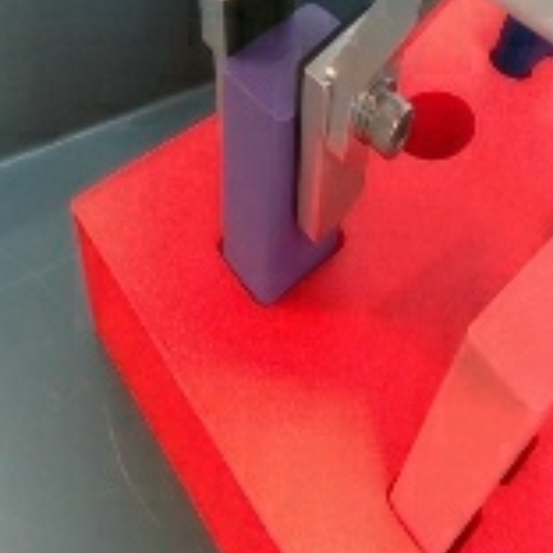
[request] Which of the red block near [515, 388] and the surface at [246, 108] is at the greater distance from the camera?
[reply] The surface at [246, 108] sits farther back.
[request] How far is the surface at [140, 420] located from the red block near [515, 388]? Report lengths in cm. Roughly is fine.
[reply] Around 13 cm, point to point.
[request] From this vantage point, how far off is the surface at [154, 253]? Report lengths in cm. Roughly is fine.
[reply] 16 cm.
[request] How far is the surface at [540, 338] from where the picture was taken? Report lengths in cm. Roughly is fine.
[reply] Around 10 cm.
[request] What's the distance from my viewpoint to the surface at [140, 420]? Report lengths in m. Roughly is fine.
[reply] Roughly 0.19 m.
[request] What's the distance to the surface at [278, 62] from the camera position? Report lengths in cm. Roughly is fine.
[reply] Looks like 13 cm.
